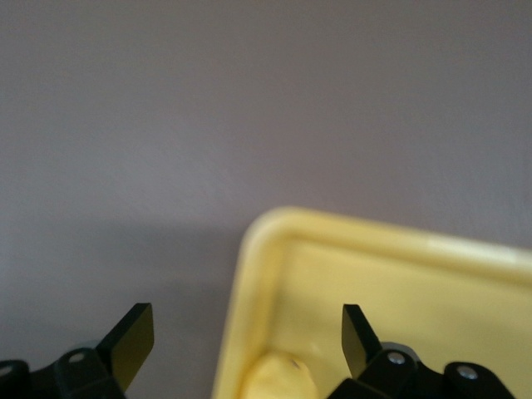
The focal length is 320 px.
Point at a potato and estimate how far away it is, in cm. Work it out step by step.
Position in the image: (278, 378)
Edges: (246, 375), (311, 375)
Size in pixels = 311 - 246 = 65 px
Physical size: about 4.9 cm
Distance = focal length * physical size / size in pixels = 320 * 4.9 / 65 = 24.1 cm
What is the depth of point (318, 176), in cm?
25.9
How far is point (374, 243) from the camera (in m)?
0.246
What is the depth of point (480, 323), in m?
0.228
